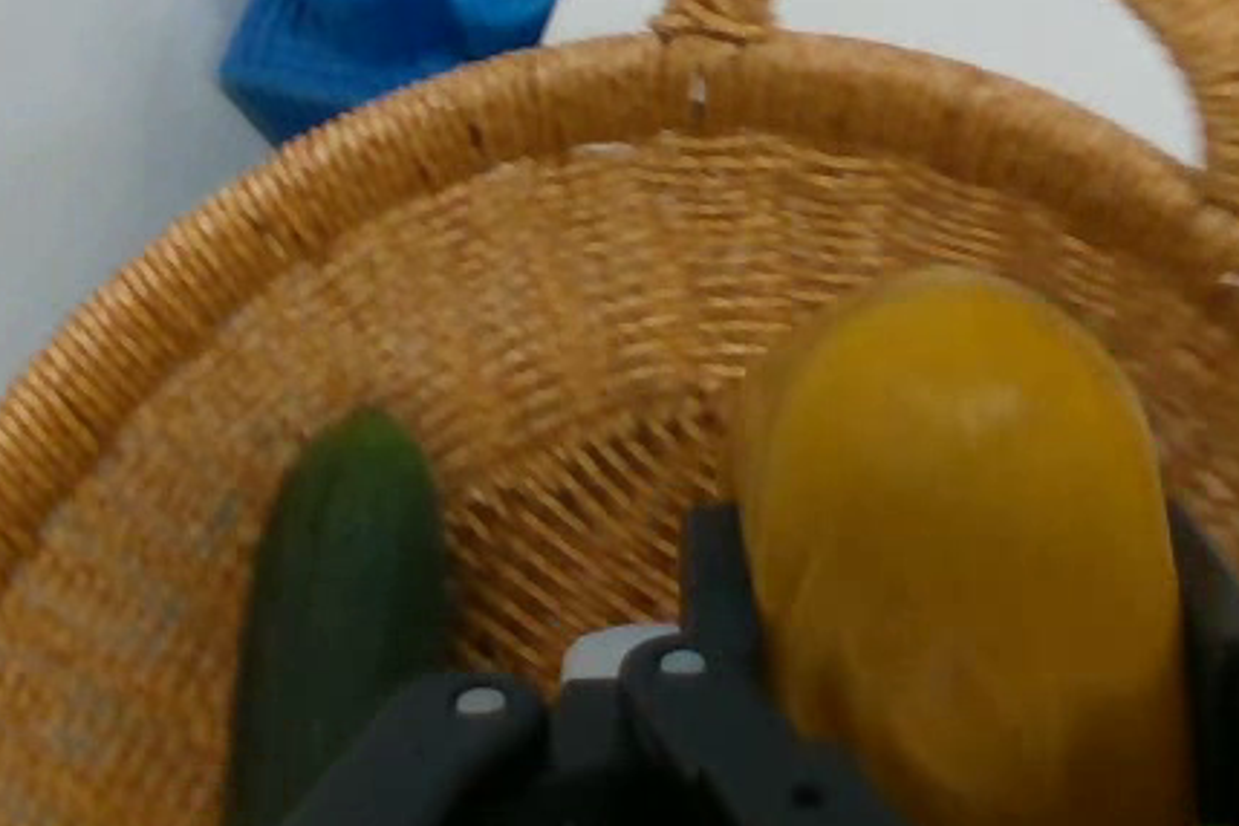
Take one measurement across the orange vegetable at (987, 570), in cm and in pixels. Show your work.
Physical size ≈ 3.8 cm
Edges: (758, 601), (1170, 546)
Size in the image = √((1170 - 758)² + (601 - 546)²) = 416 px
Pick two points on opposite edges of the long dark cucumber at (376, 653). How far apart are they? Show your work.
Physical size ≈ 4.1 cm
Edges: (241, 638), (457, 663)
Size in the image = √((457 - 241)² + (663 - 638)²) = 217 px
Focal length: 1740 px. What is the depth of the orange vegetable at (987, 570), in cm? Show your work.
Distance from the camera = focal length × physical size / size in the image = 1740 × 3.8 / 416 = 15.9 cm
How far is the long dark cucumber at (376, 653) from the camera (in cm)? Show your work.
Distance from the camera = focal length × physical size / size in the image = 1740 × 4.1 / 217 = 32.9 cm
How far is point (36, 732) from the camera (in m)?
0.327
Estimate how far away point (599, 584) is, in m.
0.353
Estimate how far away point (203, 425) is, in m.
0.329
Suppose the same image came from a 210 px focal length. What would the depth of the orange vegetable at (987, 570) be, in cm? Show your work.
Distance from the camera = focal length × physical size / size in the image = 210 × 3.8 / 416 = 1.9 cm
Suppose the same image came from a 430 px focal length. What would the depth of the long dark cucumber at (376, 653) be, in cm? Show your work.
Distance from the camera = focal length × physical size / size in the image = 430 × 4.1 / 217 = 8.1 cm
